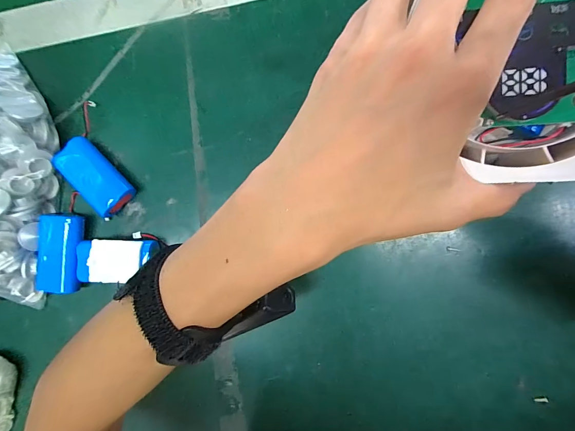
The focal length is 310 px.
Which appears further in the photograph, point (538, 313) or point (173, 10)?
point (173, 10)

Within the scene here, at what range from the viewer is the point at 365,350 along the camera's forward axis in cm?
25.5

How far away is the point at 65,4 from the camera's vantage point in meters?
0.281

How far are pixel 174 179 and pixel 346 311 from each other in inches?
7.33

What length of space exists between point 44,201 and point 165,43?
177mm

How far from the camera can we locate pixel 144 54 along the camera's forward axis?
0.270 m

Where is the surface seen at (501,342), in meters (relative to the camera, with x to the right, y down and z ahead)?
(0.167, 0.100, 0.241)

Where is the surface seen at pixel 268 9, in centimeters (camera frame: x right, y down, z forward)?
(-1.6, -17.3, 25.7)

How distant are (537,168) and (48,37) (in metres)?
0.394

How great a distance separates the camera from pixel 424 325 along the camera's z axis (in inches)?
9.78

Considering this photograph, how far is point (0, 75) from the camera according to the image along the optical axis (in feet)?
0.852

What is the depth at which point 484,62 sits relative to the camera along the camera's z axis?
4.70 inches

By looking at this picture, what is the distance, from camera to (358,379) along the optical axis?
0.843 feet

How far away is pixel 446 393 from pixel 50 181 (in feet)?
1.250

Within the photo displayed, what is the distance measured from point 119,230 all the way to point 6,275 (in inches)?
3.82

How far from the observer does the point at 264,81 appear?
0.853ft

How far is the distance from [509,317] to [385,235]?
0.596 feet

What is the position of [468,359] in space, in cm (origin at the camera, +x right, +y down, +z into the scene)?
(14.4, 11.5, 24.4)

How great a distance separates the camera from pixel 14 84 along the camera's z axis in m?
0.261

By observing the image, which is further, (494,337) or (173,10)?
(173,10)
